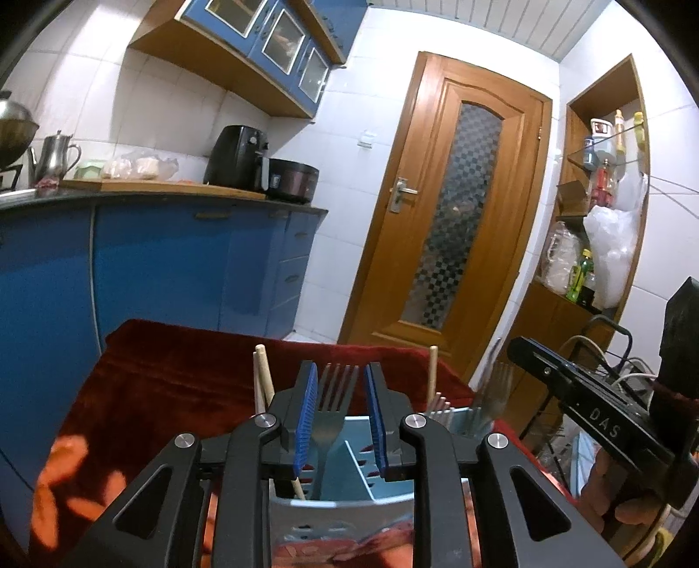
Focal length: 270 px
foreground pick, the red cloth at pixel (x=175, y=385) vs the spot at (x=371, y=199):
the red cloth at pixel (x=175, y=385)
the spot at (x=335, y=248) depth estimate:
1.50 m
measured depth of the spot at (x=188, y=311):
0.69 m
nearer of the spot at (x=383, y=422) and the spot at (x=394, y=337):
the spot at (x=383, y=422)
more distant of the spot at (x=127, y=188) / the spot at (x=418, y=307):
the spot at (x=418, y=307)
